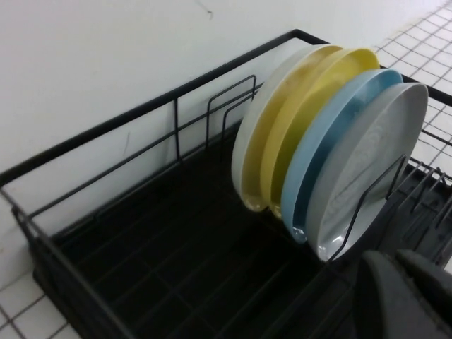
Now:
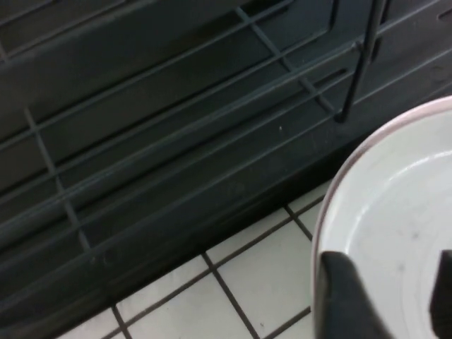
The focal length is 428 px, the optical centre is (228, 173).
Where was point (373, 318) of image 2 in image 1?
on the gripper
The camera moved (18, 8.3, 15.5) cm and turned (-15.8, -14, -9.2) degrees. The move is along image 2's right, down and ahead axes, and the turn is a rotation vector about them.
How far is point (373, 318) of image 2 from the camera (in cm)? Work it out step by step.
In image 1: it moves with the camera, so can't triangulate
Depth by eye: about 8.0 cm
